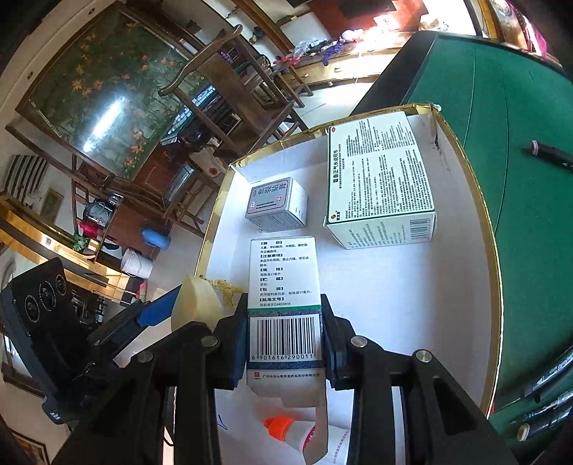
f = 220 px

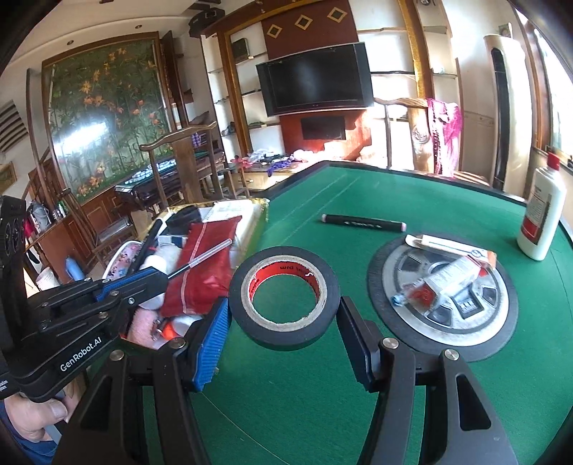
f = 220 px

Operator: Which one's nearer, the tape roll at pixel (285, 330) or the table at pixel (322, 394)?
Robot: tape roll
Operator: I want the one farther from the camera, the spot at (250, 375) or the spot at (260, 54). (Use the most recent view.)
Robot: spot at (260, 54)
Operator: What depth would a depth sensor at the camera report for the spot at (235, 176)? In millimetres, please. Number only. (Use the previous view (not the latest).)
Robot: 248
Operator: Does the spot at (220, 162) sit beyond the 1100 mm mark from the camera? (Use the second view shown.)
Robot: Yes
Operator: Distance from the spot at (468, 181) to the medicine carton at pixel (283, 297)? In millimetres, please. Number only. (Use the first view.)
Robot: 134
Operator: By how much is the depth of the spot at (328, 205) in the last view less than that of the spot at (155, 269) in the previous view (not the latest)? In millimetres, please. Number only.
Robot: 1843
